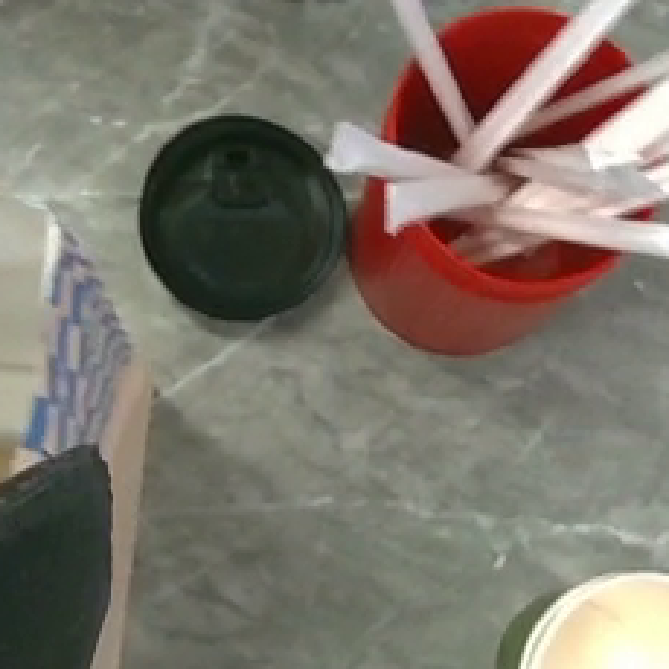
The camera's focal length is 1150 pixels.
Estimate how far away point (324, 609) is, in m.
0.518
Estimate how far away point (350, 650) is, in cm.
51.7
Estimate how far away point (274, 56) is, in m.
0.560
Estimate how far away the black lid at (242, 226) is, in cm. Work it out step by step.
True size ≈ 9.1 cm
Edges: (242, 117), (242, 318)
Apparent size = 318 - 117 = 201 px
Depth = focal length × true size / apparent size = 1150 × 9.1 / 201 = 52.1 cm
